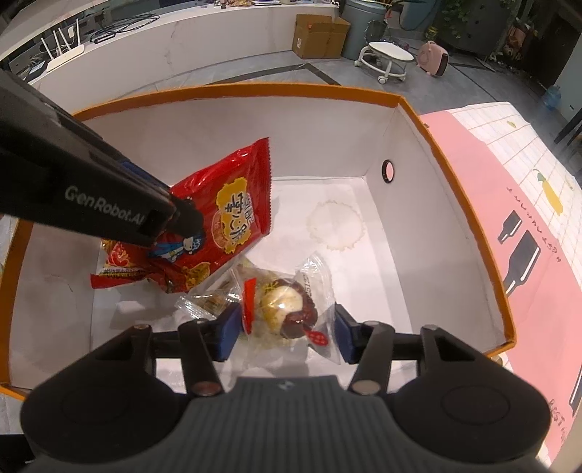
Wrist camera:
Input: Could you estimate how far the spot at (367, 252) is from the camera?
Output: 9.8 in
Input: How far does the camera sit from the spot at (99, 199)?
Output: 2.5 in
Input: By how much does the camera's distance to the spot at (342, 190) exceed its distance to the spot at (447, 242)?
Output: 4.3 in
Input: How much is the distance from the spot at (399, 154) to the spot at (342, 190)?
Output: 3.0 in
